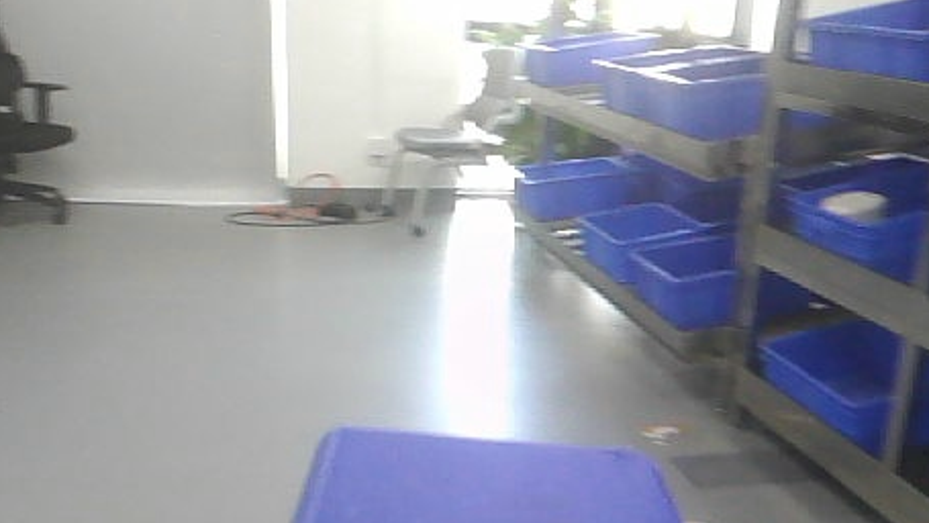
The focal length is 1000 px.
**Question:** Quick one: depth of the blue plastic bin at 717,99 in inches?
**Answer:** 109.0 inches

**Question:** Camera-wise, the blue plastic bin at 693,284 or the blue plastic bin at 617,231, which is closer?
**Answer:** the blue plastic bin at 693,284

